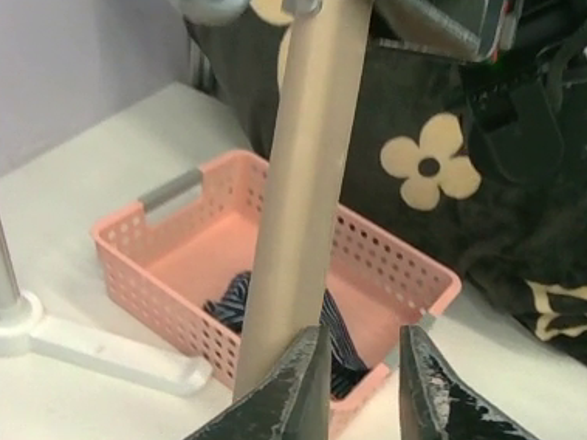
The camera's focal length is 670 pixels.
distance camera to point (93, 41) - 84.0 centimetres
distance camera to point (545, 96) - 29.2 centimetres
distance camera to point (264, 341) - 14.1 centimetres
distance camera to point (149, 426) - 57.0 centimetres
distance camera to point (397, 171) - 67.3 centimetres
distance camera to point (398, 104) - 64.4 centimetres
